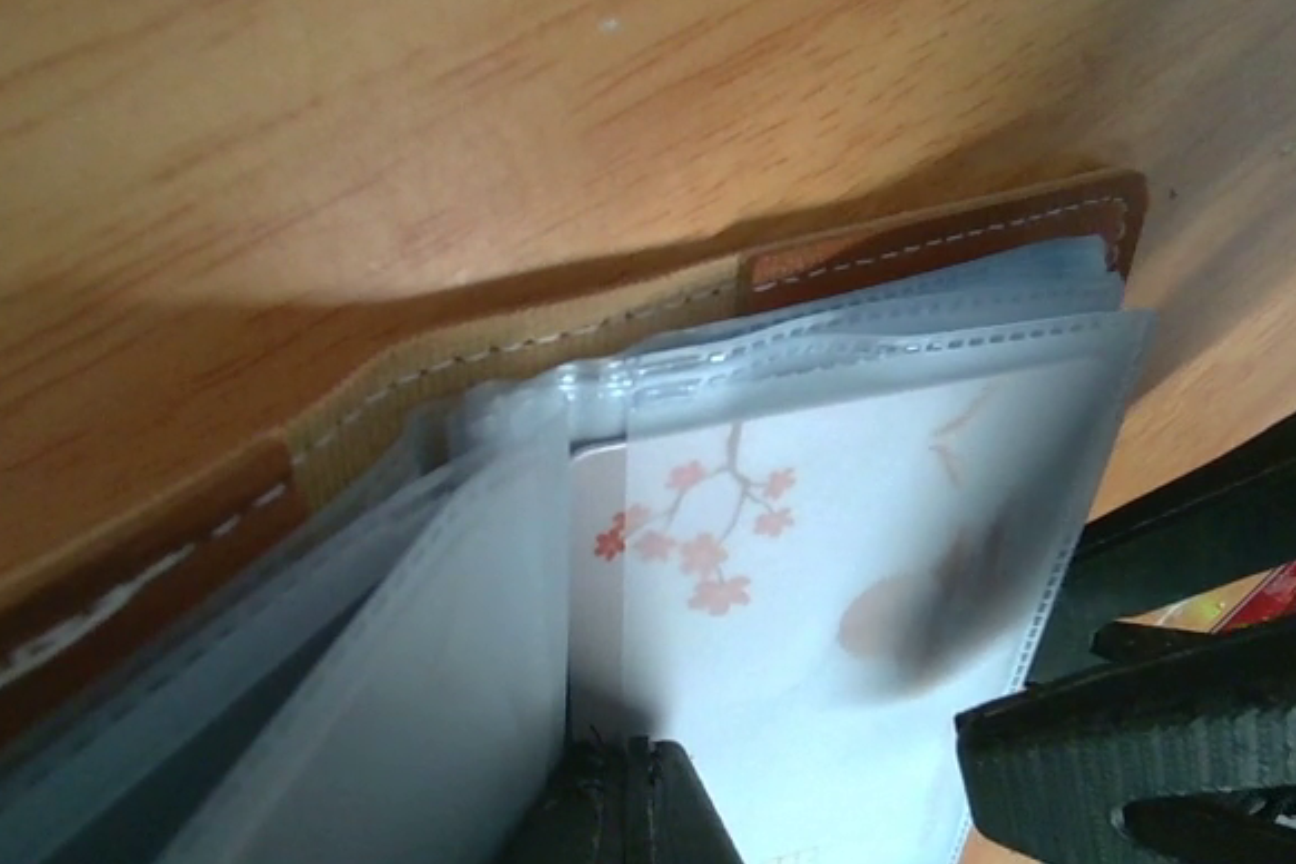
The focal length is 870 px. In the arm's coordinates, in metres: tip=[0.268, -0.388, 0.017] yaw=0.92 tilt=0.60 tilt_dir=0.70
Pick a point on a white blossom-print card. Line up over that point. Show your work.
White blossom-print card: at (807, 584)
Spot straight below the gripper: (593, 747)
Offset right in the picture: about 0.019 m
Offset up in the picture: about 0.022 m
Picture right, in the arm's axes = (cos(yaw), sin(yaw)) = (cos(0.92), sin(0.92)) = (0.606, 0.796)
Picture up, in the arm's axes = (-sin(yaw), cos(yaw)) = (-0.796, 0.606)
Move = offset right * picture right + offset up * picture up = 0.019 * (0.606, 0.796) + 0.022 * (-0.796, 0.606) = (-0.006, 0.028) m
Target = tip + move = (0.268, -0.388) + (-0.006, 0.028) = (0.262, -0.360) m
Distance to move = sqrt((-0.006)^2 + 0.028^2) = 0.029 m
Lined up to begin with (within 0.02 m)? 0.029 >= 0.02, so no
